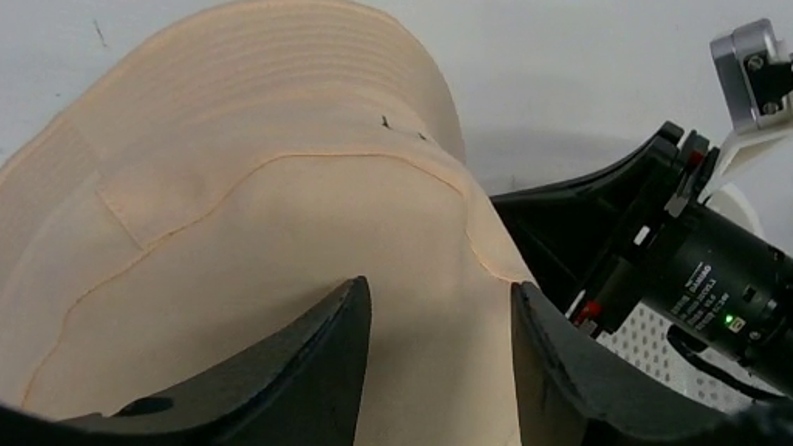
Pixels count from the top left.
[request] how far away is the fabric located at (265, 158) from the camera in this shot
(A) 55.4 cm (B) 28.3 cm (C) 14.5 cm
[reply] (C)
[request] For this frame, decide whether the end effector is aligned with the fabric to within 3.7 cm.
(A) No (B) Yes
[reply] (A)
